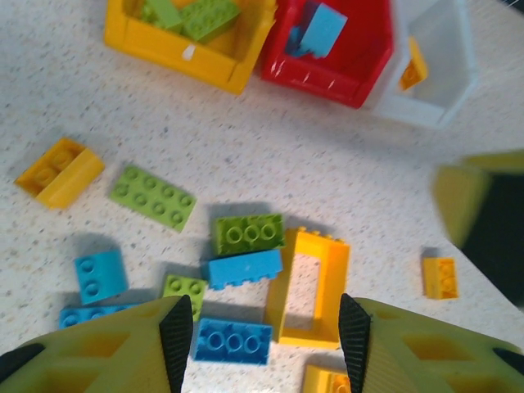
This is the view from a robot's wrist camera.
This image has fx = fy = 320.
Question: To move the flat green plate @ (153, 196) toward the middle of the image, do I slide it right or left?
Answer: right

Question: With x increasing toward the image's left edge, which of the blue block @ (243, 268) or the tilted yellow brick @ (59, 172) has the larger x?
Answer: the tilted yellow brick

Question: Which side of the small blue cube @ (100, 275) do I nudge, left or right, so it ends up closer to the middle of the image?
Answer: left

Question: If the small blue cube @ (100, 275) started tipping sideways toward the dark green brick @ (248, 233), which side of the small blue cube @ (100, 275), right or left as the camera sees it, would need a brace?
Answer: right

Question: Which direction, right or left, is a sideways-moving arm going if it passes over the tilted yellow brick @ (59, 172) before the blue block @ (243, 268)?
Answer: right

